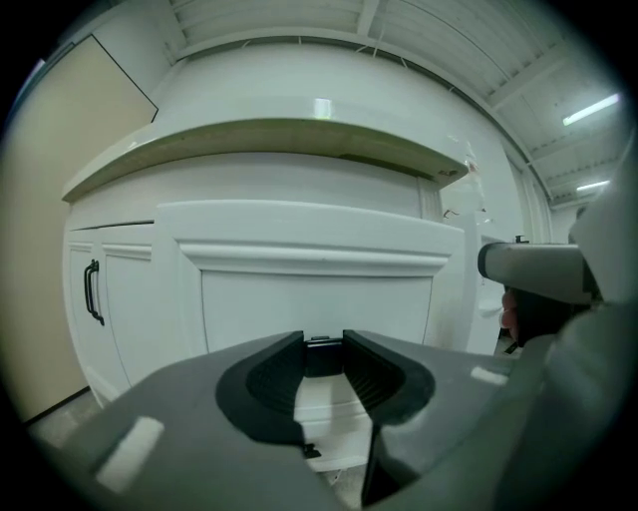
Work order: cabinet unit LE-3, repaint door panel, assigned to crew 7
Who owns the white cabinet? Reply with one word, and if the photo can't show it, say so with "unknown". Unknown
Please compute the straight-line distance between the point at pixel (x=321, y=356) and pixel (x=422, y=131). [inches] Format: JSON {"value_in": 10.8}
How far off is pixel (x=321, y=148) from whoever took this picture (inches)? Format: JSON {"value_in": 6.3}
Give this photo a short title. Gripper Facing White Cabinets
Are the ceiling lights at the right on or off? The ceiling lights are on.
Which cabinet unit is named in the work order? Unit LE-3
